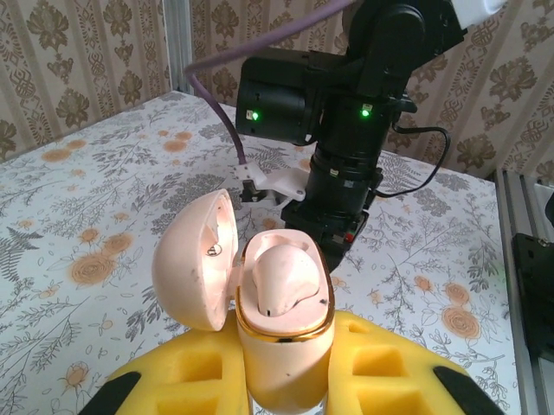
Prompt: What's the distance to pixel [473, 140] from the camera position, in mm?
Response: 635

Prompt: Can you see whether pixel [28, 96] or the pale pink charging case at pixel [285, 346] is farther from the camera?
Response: pixel [28, 96]

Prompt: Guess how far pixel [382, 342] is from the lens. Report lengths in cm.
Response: 7.0

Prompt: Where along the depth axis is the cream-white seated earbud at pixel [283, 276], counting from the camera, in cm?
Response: 6.9

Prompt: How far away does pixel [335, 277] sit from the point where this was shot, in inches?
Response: 15.3

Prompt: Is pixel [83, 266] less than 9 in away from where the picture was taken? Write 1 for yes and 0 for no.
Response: 0

